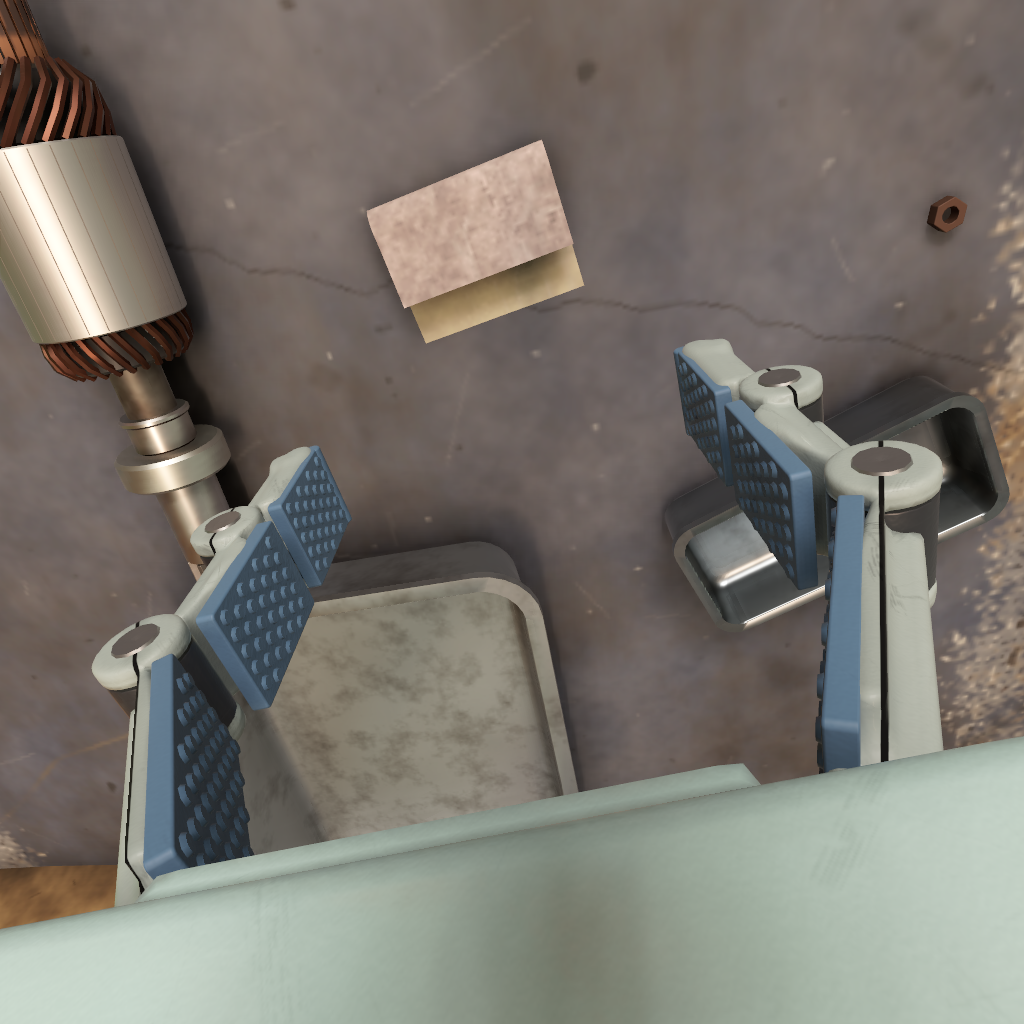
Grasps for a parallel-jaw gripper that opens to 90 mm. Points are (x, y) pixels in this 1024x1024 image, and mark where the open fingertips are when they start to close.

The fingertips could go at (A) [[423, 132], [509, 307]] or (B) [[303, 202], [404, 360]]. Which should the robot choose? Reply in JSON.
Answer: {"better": "A", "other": "misses"}

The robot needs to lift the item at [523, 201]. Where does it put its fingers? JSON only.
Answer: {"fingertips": [[441, 143], [497, 299]]}

